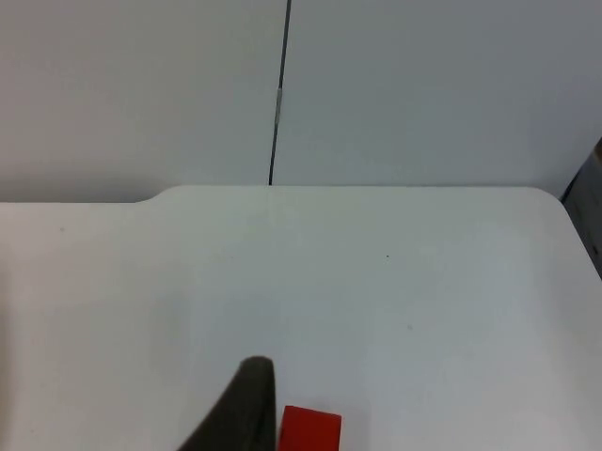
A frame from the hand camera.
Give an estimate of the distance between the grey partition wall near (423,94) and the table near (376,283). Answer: 20.9 cm.
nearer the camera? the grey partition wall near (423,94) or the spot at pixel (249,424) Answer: The spot at pixel (249,424).
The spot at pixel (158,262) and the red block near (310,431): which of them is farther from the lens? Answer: The spot at pixel (158,262).
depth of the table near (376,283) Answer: 63.1 cm.
